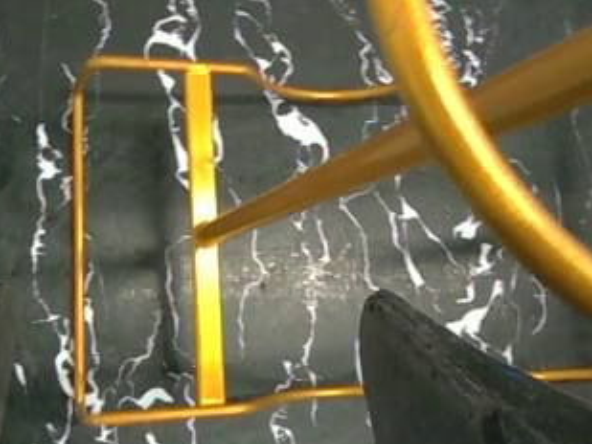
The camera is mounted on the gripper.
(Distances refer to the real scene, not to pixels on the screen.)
<question>How far is the spot at pixel x=397, y=318 from the spot at pixel x=412, y=328?</question>
<answer>About 0.2 inches.</answer>
<question>How far is the spot at pixel x=71, y=232 from the spot at pixel x=573, y=377?</question>
<answer>About 10.6 inches.</answer>
<question>How far is the spot at pixel x=196, y=111 from the spot at pixel x=311, y=265?</question>
<answer>About 3.7 inches.</answer>
<question>Could you estimate how far the spot at pixel x=196, y=111 is from the camera?</question>
<answer>About 15.8 inches.</answer>
<question>If I'm looking through this camera, how far away is the spot at pixel x=397, y=318?</question>
<answer>About 5.0 inches.</answer>
<question>Which of the spot at pixel x=412, y=328 and the spot at pixel x=573, y=377 is at the greater distance from the camera?</question>
<answer>The spot at pixel x=573, y=377.</answer>
<question>Give me the depth of the spot at pixel x=311, y=265.</question>
<answer>About 16.4 inches.</answer>
